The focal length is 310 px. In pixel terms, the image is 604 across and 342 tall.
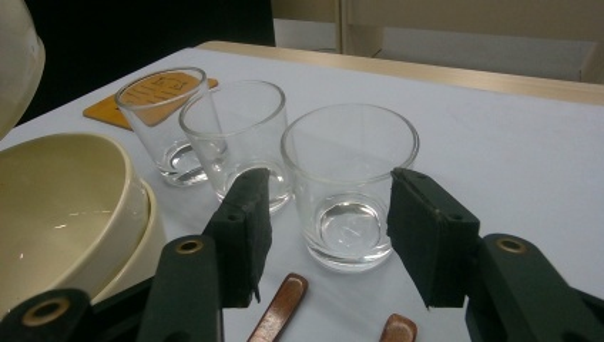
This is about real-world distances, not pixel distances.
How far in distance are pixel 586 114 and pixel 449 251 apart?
1.114ft

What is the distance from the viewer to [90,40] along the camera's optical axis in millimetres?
876

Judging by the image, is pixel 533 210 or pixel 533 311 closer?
pixel 533 311

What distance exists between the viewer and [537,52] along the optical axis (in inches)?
76.27

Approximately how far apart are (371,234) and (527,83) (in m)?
0.37

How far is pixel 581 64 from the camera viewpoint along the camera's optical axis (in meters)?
1.74

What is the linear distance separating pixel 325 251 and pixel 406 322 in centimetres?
5.8

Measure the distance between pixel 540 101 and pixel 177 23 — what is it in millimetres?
1136

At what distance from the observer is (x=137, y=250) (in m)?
0.15

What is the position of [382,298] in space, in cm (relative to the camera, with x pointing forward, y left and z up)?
(18.5, -4.8, -7.6)

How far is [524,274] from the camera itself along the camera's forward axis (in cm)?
5.9

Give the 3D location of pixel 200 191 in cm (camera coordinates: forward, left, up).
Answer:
(27.6, 9.1, -1.8)

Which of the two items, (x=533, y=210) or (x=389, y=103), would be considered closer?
(x=533, y=210)

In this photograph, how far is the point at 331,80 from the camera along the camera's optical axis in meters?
0.41

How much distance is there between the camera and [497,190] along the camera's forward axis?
239 millimetres

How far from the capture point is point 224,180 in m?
0.21

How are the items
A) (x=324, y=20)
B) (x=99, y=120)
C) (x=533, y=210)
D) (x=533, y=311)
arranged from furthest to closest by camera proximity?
(x=324, y=20), (x=99, y=120), (x=533, y=210), (x=533, y=311)

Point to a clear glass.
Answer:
(349,187)
